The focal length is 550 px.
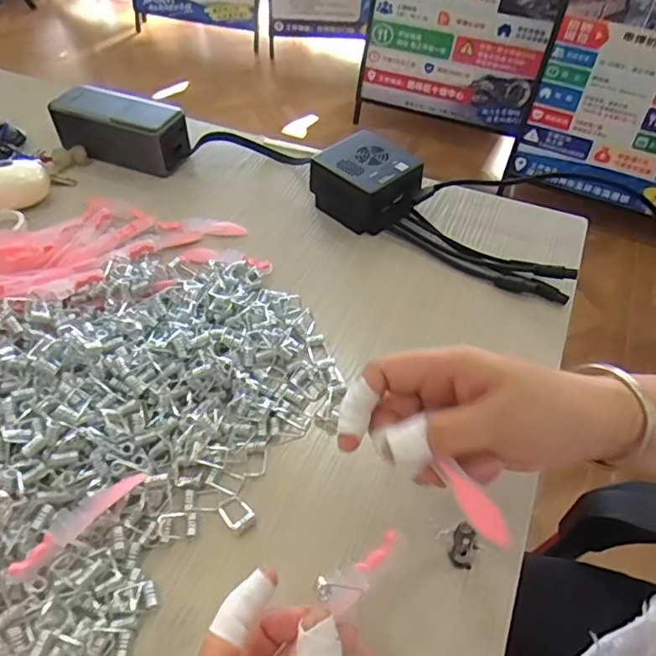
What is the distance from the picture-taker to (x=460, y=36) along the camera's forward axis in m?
1.714

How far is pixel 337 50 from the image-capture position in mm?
2259

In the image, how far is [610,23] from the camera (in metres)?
1.375

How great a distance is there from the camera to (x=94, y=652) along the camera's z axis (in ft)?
0.897

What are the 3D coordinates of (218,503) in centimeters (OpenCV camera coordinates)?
(-6.6, 10.6, 33.1)

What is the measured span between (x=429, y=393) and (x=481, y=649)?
13.7 cm

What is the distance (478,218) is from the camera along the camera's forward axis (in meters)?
0.514

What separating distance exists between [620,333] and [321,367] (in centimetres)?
131.1

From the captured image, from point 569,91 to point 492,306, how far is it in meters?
1.300

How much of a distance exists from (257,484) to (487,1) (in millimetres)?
1806

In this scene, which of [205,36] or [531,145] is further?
[205,36]

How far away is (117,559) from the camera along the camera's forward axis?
305 mm

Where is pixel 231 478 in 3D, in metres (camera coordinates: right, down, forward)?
(-0.060, 0.094, 0.342)

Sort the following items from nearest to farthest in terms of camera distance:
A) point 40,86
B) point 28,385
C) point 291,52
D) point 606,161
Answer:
1. point 28,385
2. point 40,86
3. point 606,161
4. point 291,52

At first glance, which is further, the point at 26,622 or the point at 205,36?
the point at 205,36

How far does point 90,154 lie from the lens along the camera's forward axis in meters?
0.560

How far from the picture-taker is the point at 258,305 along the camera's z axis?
0.419 metres

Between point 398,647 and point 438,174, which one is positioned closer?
point 398,647

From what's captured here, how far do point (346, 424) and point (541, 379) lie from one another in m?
0.097

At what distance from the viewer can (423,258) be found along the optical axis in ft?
1.575

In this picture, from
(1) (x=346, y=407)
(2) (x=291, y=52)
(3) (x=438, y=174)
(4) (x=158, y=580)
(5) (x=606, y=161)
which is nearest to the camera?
(1) (x=346, y=407)

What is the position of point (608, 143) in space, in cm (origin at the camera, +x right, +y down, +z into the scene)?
(75.9, -49.8, 148.6)

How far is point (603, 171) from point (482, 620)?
4.968 feet
